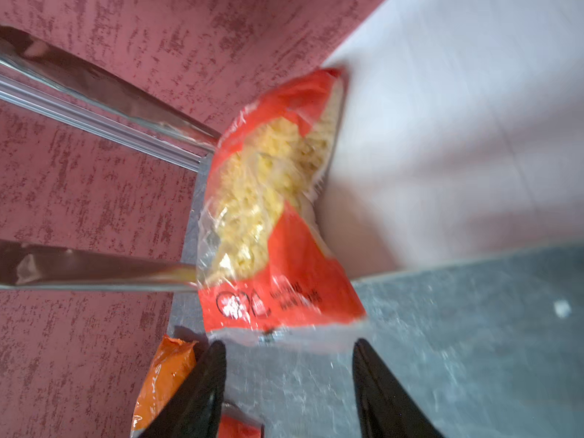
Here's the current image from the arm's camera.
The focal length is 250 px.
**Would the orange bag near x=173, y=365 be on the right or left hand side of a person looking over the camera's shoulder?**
left

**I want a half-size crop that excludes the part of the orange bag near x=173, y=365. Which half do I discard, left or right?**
left

